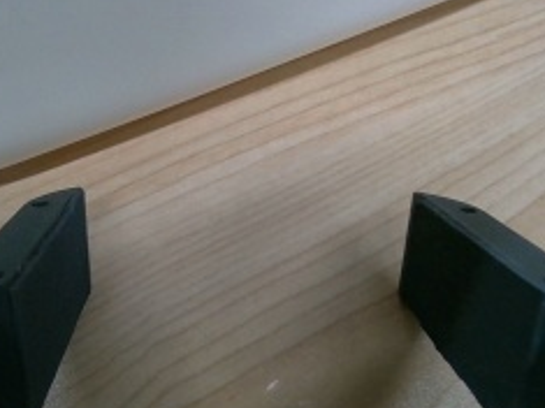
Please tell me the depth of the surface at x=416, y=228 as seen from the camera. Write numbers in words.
nine centimetres
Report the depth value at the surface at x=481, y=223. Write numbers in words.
eight centimetres
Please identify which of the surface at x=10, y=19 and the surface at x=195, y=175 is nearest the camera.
the surface at x=10, y=19
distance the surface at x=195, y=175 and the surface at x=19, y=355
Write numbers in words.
seven centimetres
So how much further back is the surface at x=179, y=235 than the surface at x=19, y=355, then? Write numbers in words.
five centimetres
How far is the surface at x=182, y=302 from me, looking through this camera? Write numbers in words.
eleven centimetres
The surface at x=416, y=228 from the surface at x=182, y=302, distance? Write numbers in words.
five centimetres
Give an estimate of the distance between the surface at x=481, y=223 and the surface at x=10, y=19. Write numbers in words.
eight centimetres
